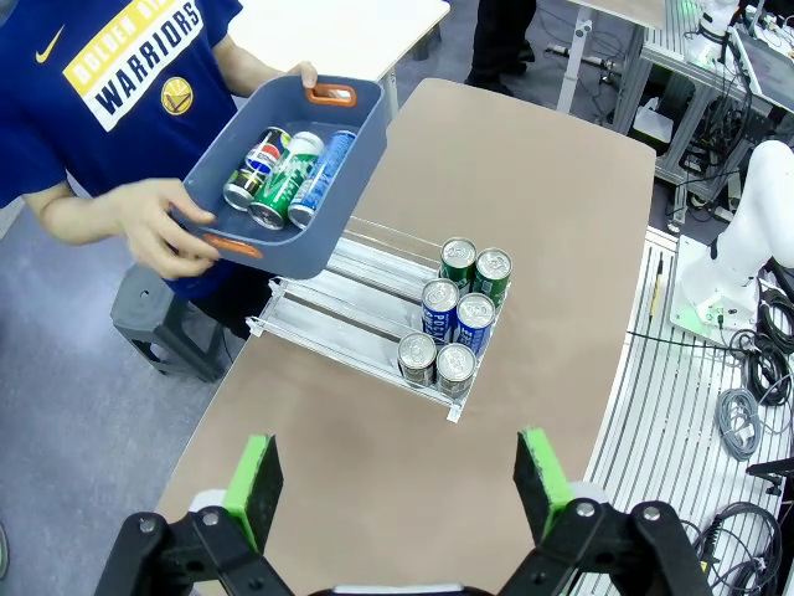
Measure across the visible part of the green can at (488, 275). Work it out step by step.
True span ≈ 4.7 cm
Opposite edges: (475, 273), (508, 279)
Span in the image = √((508 − 475)² + (279 − 273)²) = 34 px
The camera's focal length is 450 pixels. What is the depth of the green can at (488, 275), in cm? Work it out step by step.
Distance from the camera = focal length × true span / span in the image = 450 × 4.7 / 34 = 62.2 cm
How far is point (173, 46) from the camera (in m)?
0.522
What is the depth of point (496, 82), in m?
2.160
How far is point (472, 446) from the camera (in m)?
0.645
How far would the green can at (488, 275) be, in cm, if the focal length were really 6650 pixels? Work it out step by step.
Distance from the camera = focal length × true span / span in the image = 6650 × 4.7 / 34 = 919.3 cm
